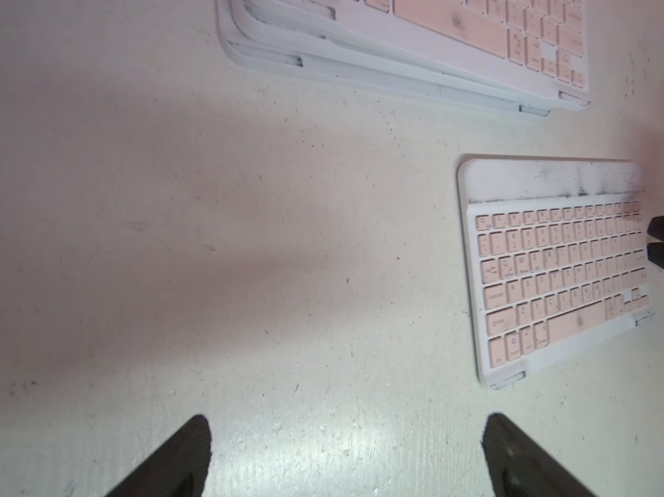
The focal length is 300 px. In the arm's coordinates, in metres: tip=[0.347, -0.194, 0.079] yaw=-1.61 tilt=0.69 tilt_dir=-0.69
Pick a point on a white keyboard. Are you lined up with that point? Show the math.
White keyboard: pixel (555, 252)
Where the gripper would land if lowered straight down: (290, 377)
Error right in the image ≈ 0.218 m
Error up in the image ≈ 0.069 m
Image right, in the arm's axes = (cos(yaw), sin(yaw)) = (cos(-1.61), sin(-1.61)) = (-0.039, -0.999)
Image up, in the arm's axes = (-sin(yaw), cos(yaw)) = (0.999, -0.039)
Move = error right × image right + error up × image up = 0.218 × (-0.039, -0.999) + 0.069 × (0.999, -0.039) = (0.060, -0.220) m
New position = tip + move = (0.347, -0.194) + (0.060, -0.220) = (0.407, -0.414) m
Distance to move = √(0.060² + (-0.220)²) = 0.228 m
Lined up (within 0.02 m)? 0.228 ≥ 0.02, so no
